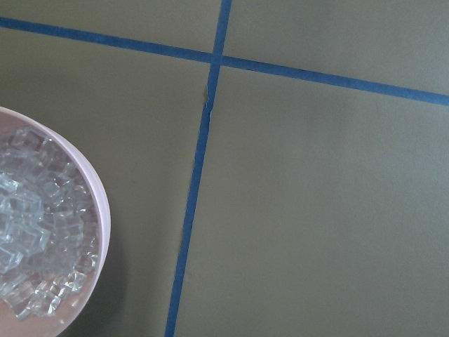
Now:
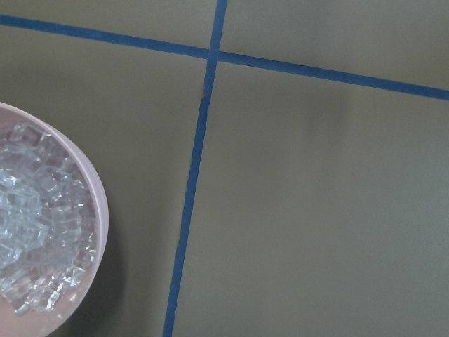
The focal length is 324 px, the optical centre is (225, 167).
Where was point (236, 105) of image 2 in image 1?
[239, 110]
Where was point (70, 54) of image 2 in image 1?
[73, 57]
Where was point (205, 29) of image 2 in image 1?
[208, 34]
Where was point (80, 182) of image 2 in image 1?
[82, 187]
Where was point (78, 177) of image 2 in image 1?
[80, 182]
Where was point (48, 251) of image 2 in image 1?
[49, 256]
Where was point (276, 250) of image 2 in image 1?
[279, 255]
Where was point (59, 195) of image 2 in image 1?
[62, 200]
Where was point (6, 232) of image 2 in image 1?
[8, 236]
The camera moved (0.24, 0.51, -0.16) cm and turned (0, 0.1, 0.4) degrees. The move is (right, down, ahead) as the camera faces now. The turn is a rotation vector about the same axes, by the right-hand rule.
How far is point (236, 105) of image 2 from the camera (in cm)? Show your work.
Match in image 1: (239, 110)
Lens distortion: small
Without the rotation = (239, 110) rotated by (0, -0.1, -0.4) degrees = (238, 110)
Parallax in y = 110 − 105 = 5 px, too small to triangulate
Depth by eye ≈ 33.9 cm
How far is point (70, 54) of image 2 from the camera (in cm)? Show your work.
Match in image 1: (73, 57)
Lens distortion: small
Without the rotation = (73, 57) rotated by (0, -0.1, -0.4) degrees = (72, 58)
Parallax in y = 58 − 54 = 4 px, too small to triangulate
Depth by eye ≈ 33.4 cm
